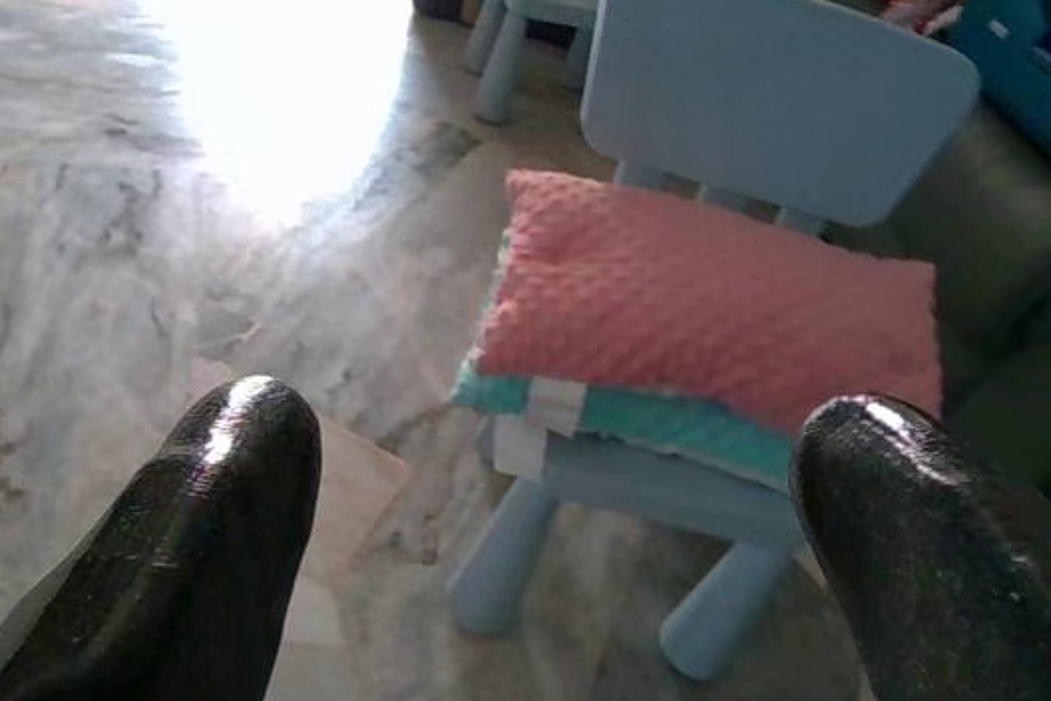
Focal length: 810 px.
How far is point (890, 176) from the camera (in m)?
0.837
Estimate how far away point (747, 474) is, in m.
0.780
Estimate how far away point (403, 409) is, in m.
1.159
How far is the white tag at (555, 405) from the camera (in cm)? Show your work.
True size: about 4.6 cm
Opposite edges: (529, 400), (579, 410)
Size in pixels = sqrt((579 - 529)^2 + (410 - 400)^2) = 51 px
Depth = focal length * true size / size in pixels = 810 * 4.6 / 51 = 73.1 cm
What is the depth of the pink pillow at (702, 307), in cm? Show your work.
True size: about 40.8 cm
Opposite edges: (505, 271), (936, 350)
Size in pixels = sqrt((936 - 505)^2 + (350 - 271)^2) = 438 px
Depth = focal length * true size / size in pixels = 810 * 40.8 / 438 = 75.5 cm
